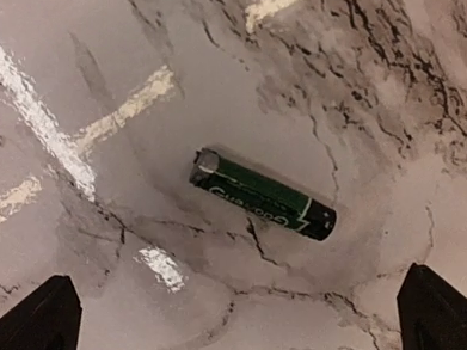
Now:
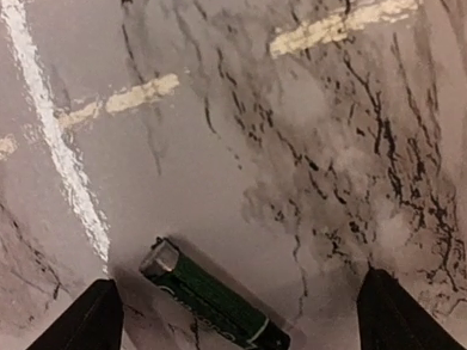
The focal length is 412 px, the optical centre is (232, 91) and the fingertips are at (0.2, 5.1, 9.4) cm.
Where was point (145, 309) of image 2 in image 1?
[204, 224]
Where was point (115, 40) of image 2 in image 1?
out of view
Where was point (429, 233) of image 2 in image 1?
[423, 87]
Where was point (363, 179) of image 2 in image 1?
[350, 52]
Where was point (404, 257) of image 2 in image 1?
[408, 113]
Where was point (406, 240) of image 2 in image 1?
[405, 97]
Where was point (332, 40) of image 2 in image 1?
out of view
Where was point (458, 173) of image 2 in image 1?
[429, 29]
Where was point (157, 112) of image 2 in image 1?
[167, 45]
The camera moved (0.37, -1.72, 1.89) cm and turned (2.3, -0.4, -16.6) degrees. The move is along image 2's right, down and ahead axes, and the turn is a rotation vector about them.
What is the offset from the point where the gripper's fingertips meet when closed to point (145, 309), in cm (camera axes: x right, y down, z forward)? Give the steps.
Match in image 1: (204, 224)
Lens distortion: too large to triangulate
Depth ≈ 9.5 cm
Right of the camera ≈ -2.2 cm
Down from the camera ≈ 5.7 cm
Offset = (right, down, depth) - fingertips = (-2.2, 5.7, 9.5) - (0.2, 5.1, 9.4) = (-2.4, 0.6, 0.1) cm
If I closed now, would that point be between the fingertips? maybe
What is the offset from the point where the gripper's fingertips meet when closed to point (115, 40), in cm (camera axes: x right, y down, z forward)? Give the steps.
Match in image 1: out of view, so can't triangulate
Depth ≈ 8.8 cm
Right of the camera = (x - centre x) · depth / focal length = (115 - 232) · 8.8 / 412 = -2.5 cm
Down from the camera = (y - centre y) · depth / focal length = (40 - 91) · 8.8 / 412 = -1.1 cm
Offset = (right, down, depth) - fingertips = (-2.5, -1.1, 8.8) - (0.2, 5.1, 9.4) = (-2.7, -6.2, -0.6) cm
If I closed now, would that point be between the fingertips? no
